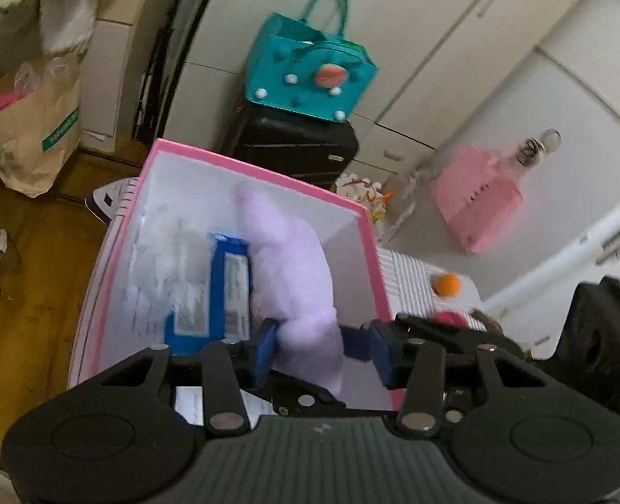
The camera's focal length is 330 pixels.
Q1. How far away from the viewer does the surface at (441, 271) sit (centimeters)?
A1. Approximately 52.6 centimeters

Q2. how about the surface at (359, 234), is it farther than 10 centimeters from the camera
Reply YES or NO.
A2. YES

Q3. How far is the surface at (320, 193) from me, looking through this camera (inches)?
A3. Approximately 11.4 inches

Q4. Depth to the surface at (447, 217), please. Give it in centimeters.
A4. Approximately 108.8 centimeters

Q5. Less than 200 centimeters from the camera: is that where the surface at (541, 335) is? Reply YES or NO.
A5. YES

